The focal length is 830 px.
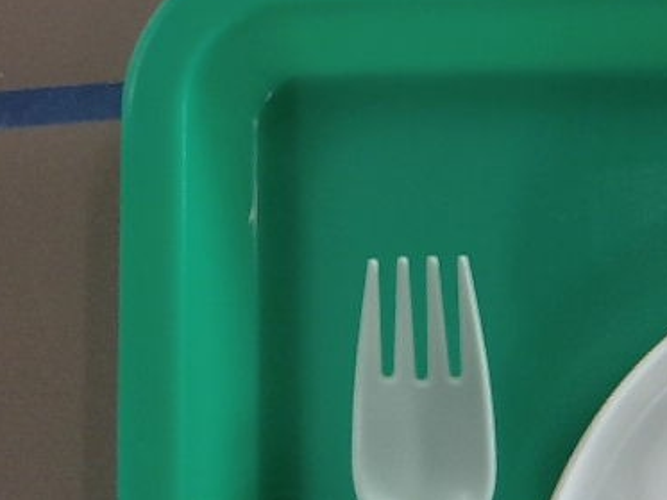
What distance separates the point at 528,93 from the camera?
20.2cm

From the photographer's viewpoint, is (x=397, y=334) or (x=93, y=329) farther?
(x=93, y=329)

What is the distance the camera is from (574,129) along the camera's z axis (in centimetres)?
20.1

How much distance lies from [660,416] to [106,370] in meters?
0.135

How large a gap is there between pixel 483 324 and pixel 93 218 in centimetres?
10.3

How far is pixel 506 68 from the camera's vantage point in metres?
0.200

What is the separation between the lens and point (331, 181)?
206 mm

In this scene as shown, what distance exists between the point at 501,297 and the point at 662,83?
0.066 meters

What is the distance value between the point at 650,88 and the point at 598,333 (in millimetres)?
61

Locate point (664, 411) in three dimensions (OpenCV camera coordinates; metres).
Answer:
(0.075, 0.036, 0.188)

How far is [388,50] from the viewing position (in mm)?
194

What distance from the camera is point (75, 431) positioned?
0.218 metres

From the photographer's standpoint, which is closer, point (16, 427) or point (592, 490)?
point (592, 490)

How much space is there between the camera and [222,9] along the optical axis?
0.580 feet

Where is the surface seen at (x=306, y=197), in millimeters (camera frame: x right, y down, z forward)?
(-7, -13, 206)

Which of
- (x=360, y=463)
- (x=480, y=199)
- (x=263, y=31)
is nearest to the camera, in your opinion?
(x=360, y=463)

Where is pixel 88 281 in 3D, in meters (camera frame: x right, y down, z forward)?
(-0.063, 0.008, 0.218)

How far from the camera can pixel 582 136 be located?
0.201 meters

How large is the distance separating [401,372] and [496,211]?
5.2 cm

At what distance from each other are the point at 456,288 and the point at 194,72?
0.078m

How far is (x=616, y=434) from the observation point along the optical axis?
0.599 feet

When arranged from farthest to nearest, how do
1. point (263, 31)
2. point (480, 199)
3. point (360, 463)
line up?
point (480, 199), point (263, 31), point (360, 463)

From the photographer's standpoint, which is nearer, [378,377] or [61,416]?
[378,377]
